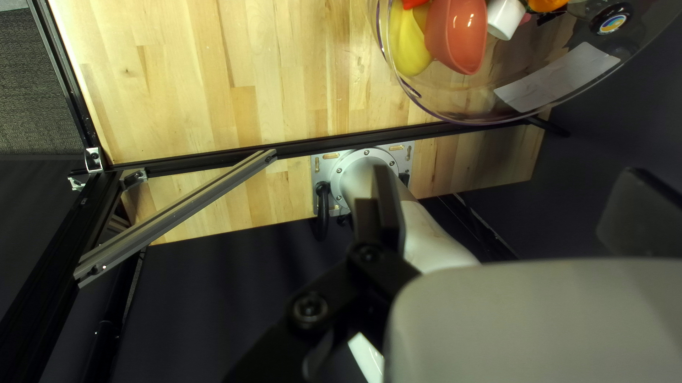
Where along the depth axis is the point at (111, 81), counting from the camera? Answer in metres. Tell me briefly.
0.491 m or so.
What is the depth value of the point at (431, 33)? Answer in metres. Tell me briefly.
0.395 m, roughly.
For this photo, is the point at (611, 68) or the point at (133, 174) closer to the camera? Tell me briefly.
I'd say the point at (611, 68).
